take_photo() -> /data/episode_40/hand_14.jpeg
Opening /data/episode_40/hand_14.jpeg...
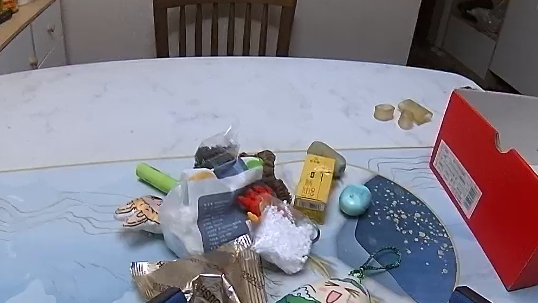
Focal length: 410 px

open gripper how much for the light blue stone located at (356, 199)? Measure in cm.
3.3 centimeters
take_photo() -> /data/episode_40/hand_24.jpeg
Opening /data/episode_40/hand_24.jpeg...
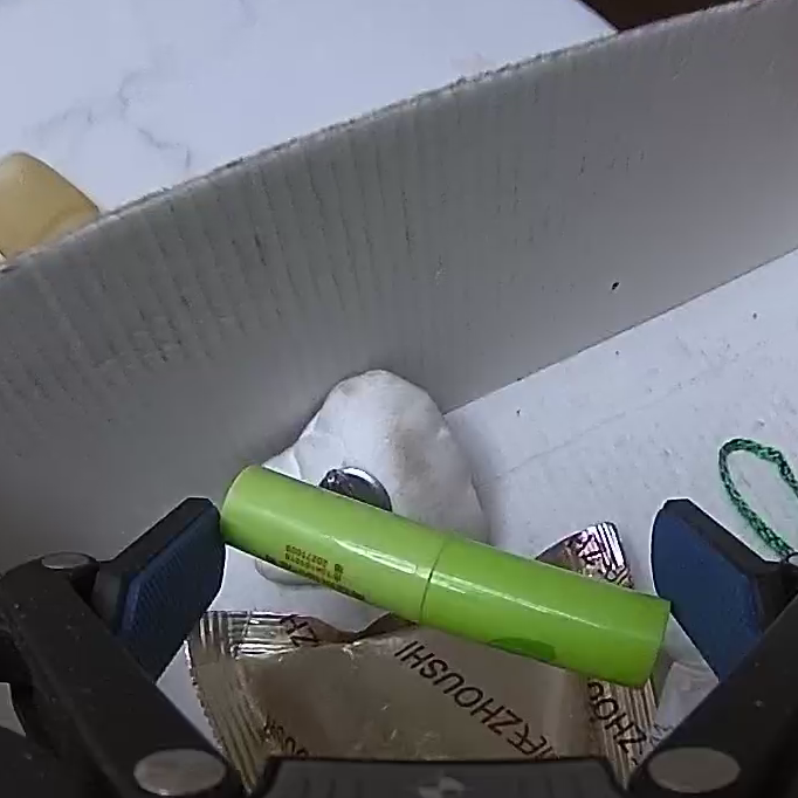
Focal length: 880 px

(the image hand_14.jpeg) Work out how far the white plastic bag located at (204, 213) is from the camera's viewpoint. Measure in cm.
32.2 centimeters
